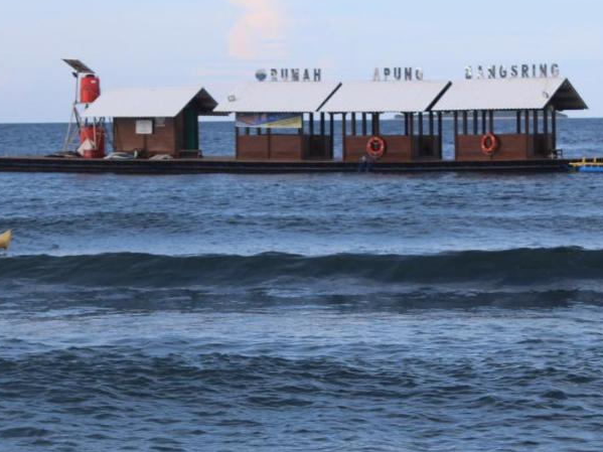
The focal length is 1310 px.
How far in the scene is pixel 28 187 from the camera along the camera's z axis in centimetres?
7115

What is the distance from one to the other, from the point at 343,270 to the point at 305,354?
1083 cm

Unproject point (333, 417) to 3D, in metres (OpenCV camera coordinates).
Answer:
(0.41, 2.44, 16.66)

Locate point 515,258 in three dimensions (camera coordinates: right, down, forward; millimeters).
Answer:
(5209, 792, 32239)

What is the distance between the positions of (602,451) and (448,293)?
1479 cm

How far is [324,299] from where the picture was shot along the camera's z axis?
94.3 ft

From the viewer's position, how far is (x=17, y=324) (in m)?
25.2

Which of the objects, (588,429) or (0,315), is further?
(0,315)

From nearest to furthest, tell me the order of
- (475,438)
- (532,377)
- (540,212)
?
1. (475,438)
2. (532,377)
3. (540,212)

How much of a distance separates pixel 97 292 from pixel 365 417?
1449cm

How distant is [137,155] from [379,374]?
2281 inches

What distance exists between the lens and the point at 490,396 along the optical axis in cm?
1764

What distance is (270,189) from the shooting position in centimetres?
6366

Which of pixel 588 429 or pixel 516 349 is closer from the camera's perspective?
pixel 588 429

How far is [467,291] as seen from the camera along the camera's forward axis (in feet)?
97.3

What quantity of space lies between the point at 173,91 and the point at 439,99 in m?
15.9

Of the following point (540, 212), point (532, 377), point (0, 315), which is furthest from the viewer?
point (540, 212)

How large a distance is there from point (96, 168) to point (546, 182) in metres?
26.3

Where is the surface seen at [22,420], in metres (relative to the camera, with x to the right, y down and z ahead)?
(-3.53, 2.46, 16.37)

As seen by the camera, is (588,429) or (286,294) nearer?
(588,429)

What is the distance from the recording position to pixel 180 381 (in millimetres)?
18941

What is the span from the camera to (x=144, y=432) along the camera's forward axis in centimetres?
1588

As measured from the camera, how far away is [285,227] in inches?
1859
